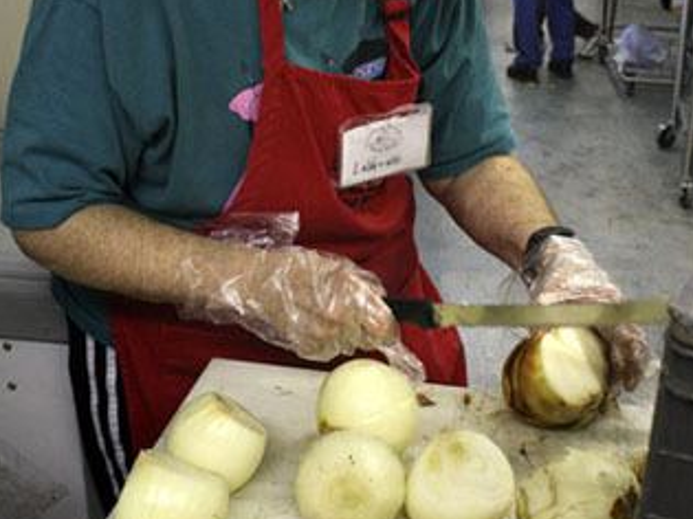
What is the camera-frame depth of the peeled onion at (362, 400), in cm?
89.4
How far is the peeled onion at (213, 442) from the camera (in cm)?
85.3
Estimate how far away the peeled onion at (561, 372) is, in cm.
94.6
